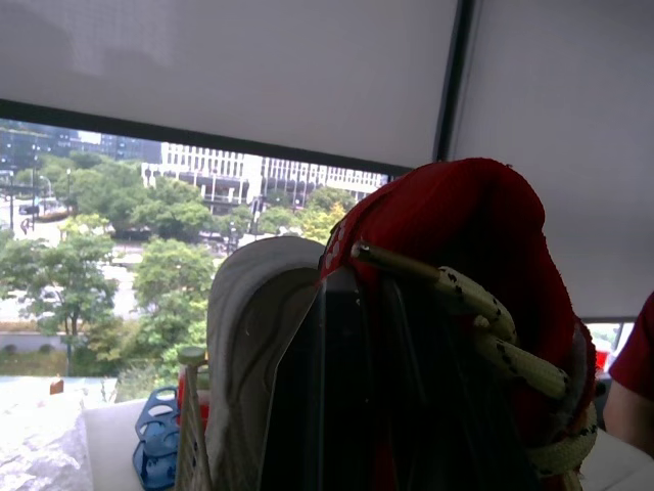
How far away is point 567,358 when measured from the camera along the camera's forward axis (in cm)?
8.1

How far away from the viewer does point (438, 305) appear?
7.2cm

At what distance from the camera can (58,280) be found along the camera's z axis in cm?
76.8

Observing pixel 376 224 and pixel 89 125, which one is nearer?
pixel 376 224

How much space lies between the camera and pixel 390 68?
0.85 metres

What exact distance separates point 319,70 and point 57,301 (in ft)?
2.25

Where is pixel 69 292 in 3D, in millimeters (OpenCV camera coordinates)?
(-501, 88, 778)

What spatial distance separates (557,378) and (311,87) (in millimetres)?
812

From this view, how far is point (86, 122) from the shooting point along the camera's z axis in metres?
0.69

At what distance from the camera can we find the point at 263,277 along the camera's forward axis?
210 mm

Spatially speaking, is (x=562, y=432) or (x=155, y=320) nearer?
(x=562, y=432)

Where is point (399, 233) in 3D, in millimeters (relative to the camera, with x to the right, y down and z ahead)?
(15, -3, 82)

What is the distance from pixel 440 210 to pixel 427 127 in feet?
2.92

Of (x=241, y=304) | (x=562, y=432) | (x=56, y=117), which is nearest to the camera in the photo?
(x=562, y=432)

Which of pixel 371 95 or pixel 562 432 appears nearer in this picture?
pixel 562 432

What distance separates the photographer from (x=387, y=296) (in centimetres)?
7.5

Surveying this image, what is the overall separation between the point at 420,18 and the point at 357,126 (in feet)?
0.87

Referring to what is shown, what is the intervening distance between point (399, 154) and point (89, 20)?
0.62 metres

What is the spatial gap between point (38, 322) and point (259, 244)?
75.6 centimetres

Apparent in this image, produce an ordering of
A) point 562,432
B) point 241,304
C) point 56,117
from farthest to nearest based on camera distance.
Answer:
point 56,117
point 241,304
point 562,432

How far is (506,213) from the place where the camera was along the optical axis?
0.09 meters

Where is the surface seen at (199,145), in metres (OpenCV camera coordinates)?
(-0.243, -0.192, 0.766)

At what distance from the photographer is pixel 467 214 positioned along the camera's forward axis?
0.284 feet
